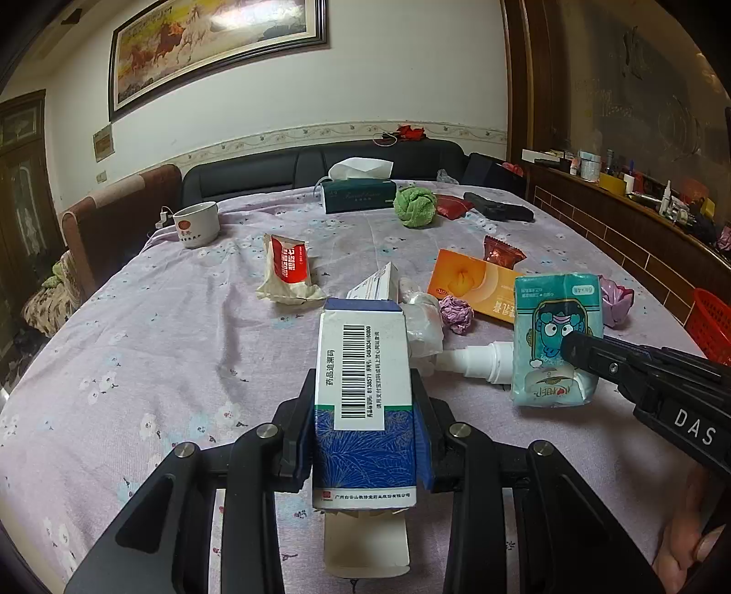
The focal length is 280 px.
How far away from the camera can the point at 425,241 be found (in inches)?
15.25

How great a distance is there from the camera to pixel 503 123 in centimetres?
143.5

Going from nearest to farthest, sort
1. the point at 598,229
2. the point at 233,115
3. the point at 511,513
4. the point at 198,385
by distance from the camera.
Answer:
the point at 511,513 < the point at 198,385 < the point at 598,229 < the point at 233,115

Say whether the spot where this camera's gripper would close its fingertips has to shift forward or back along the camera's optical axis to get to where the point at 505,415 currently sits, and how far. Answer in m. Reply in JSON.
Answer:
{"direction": "forward", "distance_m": 0.026}

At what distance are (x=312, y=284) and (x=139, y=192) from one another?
1712mm

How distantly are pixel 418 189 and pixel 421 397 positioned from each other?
1.390 ft

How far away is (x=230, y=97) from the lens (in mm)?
1338

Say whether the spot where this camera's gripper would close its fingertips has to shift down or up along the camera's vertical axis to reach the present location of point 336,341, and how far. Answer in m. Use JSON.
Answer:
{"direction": "up", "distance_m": 0.021}

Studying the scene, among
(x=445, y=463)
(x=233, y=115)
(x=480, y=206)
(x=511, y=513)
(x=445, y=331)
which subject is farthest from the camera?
(x=233, y=115)

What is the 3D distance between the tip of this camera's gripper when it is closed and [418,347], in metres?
0.047

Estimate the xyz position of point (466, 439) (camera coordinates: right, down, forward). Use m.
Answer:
(0.030, 0.040, 0.072)

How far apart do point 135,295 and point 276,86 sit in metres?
1.749

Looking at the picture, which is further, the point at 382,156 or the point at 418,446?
the point at 382,156

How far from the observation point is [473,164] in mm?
1258

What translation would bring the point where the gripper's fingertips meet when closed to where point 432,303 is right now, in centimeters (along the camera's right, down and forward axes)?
(5.2, -3.6, 7.7)

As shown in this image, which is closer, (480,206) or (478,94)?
(480,206)

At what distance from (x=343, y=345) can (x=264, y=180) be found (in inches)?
64.19

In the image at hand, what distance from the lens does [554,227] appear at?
0.454m

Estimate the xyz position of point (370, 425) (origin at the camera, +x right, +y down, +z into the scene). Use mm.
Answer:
(2, 41, 88)

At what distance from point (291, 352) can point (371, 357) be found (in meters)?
0.127

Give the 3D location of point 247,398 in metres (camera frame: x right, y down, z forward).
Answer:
(-0.080, 0.064, 0.173)

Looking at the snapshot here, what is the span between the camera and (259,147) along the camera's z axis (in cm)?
155.8

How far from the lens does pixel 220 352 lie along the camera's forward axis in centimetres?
21.0

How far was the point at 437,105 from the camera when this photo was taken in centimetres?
141.3

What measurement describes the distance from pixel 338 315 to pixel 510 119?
1.755 metres

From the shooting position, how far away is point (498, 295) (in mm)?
227

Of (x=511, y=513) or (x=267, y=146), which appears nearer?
(x=511, y=513)
